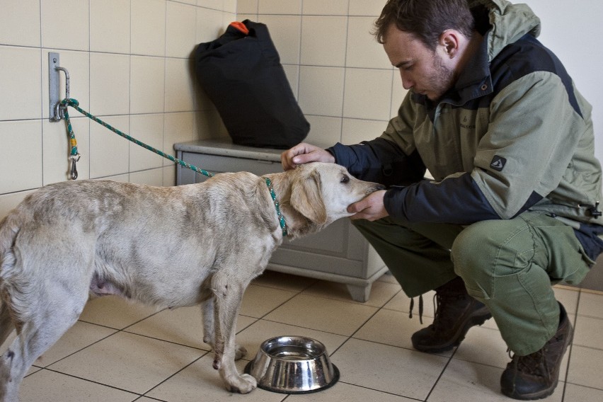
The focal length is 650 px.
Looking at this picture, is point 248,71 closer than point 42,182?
No

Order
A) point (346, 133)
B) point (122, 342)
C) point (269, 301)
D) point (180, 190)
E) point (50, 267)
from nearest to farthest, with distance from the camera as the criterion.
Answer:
1. point (50, 267)
2. point (180, 190)
3. point (122, 342)
4. point (269, 301)
5. point (346, 133)

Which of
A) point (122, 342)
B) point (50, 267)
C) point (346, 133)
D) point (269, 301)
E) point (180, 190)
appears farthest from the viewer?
point (346, 133)

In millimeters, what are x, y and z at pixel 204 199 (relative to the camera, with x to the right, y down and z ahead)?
(-317, -6, 2125)

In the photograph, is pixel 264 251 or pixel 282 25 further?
pixel 282 25

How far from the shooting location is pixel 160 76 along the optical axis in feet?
10.7

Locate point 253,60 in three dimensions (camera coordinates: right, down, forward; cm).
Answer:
(-25, -73, 339)

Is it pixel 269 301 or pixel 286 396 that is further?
pixel 269 301

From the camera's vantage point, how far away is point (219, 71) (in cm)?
333

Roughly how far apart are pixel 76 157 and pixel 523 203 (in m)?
1.80

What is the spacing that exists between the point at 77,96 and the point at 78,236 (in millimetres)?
1071

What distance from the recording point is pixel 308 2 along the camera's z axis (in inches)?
143

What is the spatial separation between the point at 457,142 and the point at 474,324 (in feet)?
2.62

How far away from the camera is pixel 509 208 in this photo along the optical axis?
2.05m

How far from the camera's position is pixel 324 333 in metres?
2.73

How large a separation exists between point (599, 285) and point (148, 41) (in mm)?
2646

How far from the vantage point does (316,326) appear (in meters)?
2.81

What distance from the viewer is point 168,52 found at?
329cm

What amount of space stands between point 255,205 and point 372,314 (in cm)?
110

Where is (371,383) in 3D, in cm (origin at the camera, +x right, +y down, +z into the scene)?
(24, 64, 227)

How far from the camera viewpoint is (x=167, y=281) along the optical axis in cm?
206

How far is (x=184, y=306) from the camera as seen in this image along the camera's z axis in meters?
2.18

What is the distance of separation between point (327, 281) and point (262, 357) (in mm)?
1272
